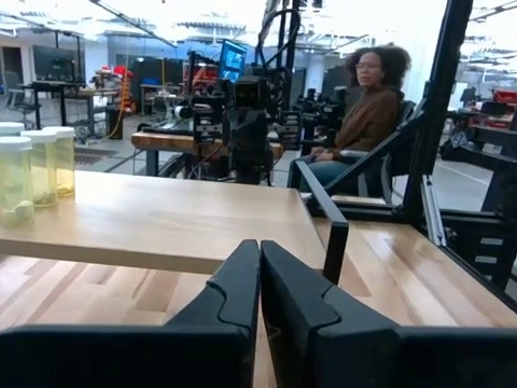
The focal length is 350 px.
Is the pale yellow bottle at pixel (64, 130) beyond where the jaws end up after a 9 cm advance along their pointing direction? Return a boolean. true
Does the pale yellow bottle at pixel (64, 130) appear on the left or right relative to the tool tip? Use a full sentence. To line up with the pale yellow bottle at pixel (64, 130), the gripper must shift left.
